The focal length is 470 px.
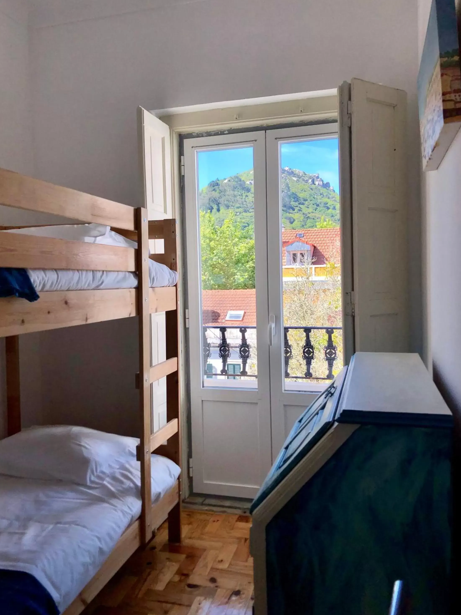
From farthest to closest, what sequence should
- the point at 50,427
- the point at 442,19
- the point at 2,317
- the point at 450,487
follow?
the point at 50,427 → the point at 2,317 → the point at 442,19 → the point at 450,487

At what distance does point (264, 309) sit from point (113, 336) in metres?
0.97

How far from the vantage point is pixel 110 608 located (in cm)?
202

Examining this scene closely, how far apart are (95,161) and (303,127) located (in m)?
1.31

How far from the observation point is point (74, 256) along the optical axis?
161cm

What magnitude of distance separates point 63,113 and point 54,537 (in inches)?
99.6

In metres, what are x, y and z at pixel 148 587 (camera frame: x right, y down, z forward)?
(-0.38, 1.28, 2.15)

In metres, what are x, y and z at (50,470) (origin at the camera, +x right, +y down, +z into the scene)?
(-0.80, 0.72, 2.09)

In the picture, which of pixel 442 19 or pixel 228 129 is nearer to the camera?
pixel 442 19

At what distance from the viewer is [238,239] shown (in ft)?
9.59

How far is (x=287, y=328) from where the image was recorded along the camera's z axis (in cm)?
287

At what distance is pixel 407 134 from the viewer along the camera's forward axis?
93.2 inches

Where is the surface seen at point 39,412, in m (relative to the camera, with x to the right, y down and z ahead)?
(-1.26, 0.69, 3.09)

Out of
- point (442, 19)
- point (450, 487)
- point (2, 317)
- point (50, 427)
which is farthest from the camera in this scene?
point (50, 427)

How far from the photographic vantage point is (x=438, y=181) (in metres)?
1.53

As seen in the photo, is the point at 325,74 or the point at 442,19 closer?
the point at 442,19

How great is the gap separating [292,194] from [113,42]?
1.45 metres

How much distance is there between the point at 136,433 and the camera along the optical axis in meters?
2.92

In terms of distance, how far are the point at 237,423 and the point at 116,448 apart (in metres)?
0.93

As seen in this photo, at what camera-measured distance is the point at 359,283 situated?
2.14 meters

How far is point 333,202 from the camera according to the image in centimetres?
275

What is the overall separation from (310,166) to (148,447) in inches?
71.4

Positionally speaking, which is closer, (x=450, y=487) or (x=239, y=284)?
(x=450, y=487)
